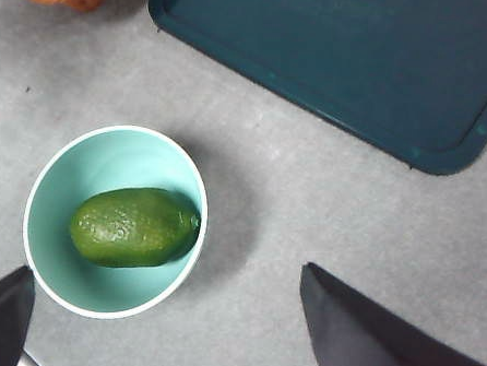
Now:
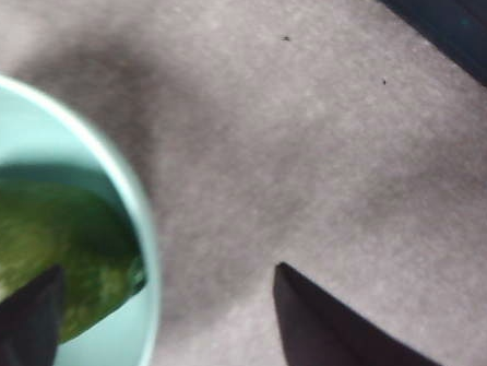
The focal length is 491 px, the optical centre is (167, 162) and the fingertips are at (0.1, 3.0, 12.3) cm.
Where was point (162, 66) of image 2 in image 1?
[201, 143]
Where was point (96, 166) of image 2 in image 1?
[172, 187]
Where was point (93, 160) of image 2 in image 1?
[171, 185]
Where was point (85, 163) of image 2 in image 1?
[166, 187]
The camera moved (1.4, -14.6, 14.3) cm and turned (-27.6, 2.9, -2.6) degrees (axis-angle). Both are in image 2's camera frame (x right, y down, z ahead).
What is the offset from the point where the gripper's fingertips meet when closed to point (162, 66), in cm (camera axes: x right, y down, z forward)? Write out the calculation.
Match in image 1: (201, 143)
Lens distortion: small
Without the rotation = (201, 143) rotated by (27.6, -2.9, 2.6) degrees = (186, -118)
Parallax in y = -118 - 66 = -184 px
Pixels from centre = -118 - 162 = -280 px
Depth = (focal length × move down - pixels from centre × move ahead) / parallax = (491 × (-14.6) - (-280) × 14.3) / (-184) = (-7168.6 - (-4004)) / (-184) = -3164.6 / (-184) = 17.2 cm
Right of the camera = (x - centre x) × depth / focal length = (162 - 167) × 17.2 / 491 = -0.2 cm
Down from the camera = (y - centre y) × depth / focal length = (66 - 162) × 17.2 / 491 = -3.4 cm
From the fingertips = (right, down, depth) - fingertips = (-0.2, -3.4, 17.2) - (0.1, 3.0, 12.3) = (-0.3, -6.4, 4.9) cm
Between the fingers? no
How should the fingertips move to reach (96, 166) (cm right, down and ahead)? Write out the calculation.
Match in image 1: (172, 187)
Lens distortion: small
Without the rotation = (172, 187) rotated by (27.6, -2.9, 2.6) degrees = (150, -64)
Parallax in y = -64 - 166 = -230 px
Pixels from centre = -64 - 162 = -226 px
Depth = (focal length × move down - pixels from centre × move ahead) / parallax = (491 × (-14.6) - (-226) × 14.3) / (-230) = (-7168.6 - (-3231.8)) / (-230) = -3936.8 / (-230) = 17.1 cm
Right of the camera = (x - centre x) × depth / focal length = (96 - 167) × 17.1 / 491 = -2.5 cm
Down from the camera = (y - centre y) × depth / focal length = (166 - 162) × 17.1 / 491 = 0.1 cm
From the fingertips = (right, down, depth) - fingertips = (-2.5, 0.1, 17.1) - (0.1, 3.0, 12.3) = (-2.6, -2.9, 4.8) cm
Between the fingers? no
